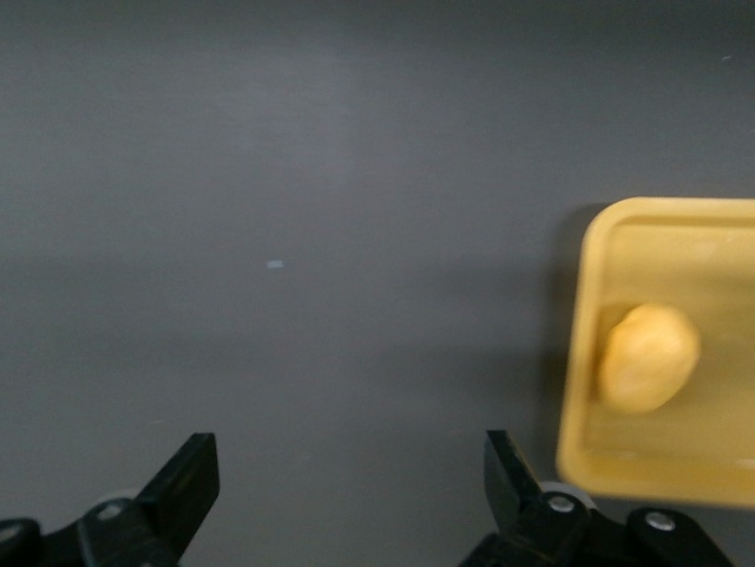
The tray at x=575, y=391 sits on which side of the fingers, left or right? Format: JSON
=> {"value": "right"}
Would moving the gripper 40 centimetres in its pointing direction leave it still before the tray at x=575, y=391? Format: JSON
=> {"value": false}
